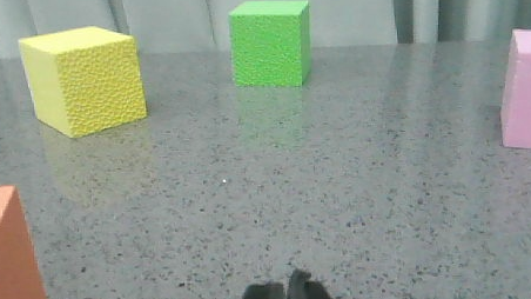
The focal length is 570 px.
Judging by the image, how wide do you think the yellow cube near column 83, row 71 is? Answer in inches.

3.2in

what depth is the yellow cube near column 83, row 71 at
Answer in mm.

395mm

